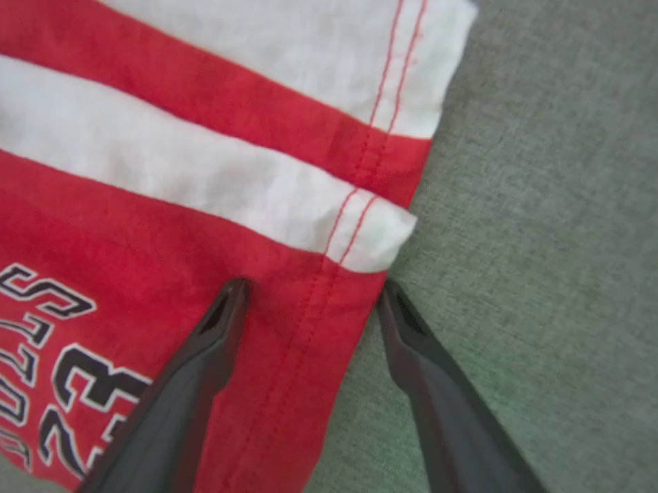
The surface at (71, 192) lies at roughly 0.10 m from the camera.
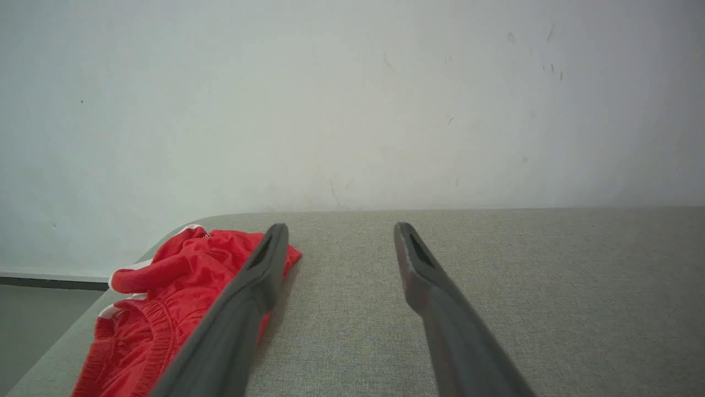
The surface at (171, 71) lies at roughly 0.48 m from the camera.
